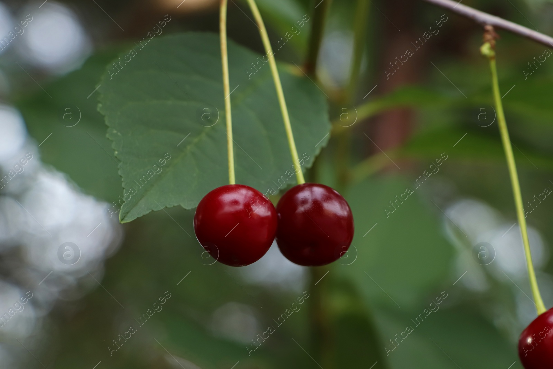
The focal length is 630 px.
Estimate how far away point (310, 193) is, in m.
0.15
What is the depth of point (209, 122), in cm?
17.0
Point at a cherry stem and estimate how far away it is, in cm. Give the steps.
Pixel: (513, 176)
Edges: (486, 44), (540, 313)
Size in pixels = √((540 − 486)² + (313 − 44)²) = 274 px
Physical size ≈ 7.2 cm
Depth = focal length × physical size / size in pixels = 630 × 7.2 / 274 = 16.6 cm
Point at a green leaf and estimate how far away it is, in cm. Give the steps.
Pixel: (195, 143)
Edges: (108, 124), (327, 119)
Size in pixels = √((327 − 108)² + (124 − 119)²) = 219 px
Physical size ≈ 5.8 cm
Depth = focal length × physical size / size in pixels = 630 × 5.8 / 219 = 16.7 cm
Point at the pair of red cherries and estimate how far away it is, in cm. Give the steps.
Pixel: (259, 224)
Edges: (194, 224), (352, 225)
Size in pixels = √((352 − 194)² + (225 − 224)²) = 158 px
Physical size ≈ 3.7 cm
Depth = focal length × physical size / size in pixels = 630 × 3.7 / 158 = 14.8 cm
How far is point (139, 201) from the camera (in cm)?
14.2
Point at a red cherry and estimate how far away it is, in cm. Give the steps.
Pixel: (235, 224)
Edges: (198, 204), (270, 244)
Size in pixels = √((270 − 198)² + (244 − 204)²) = 82 px
Physical size ≈ 1.8 cm
Depth = focal length × physical size / size in pixels = 630 × 1.8 / 82 = 13.8 cm
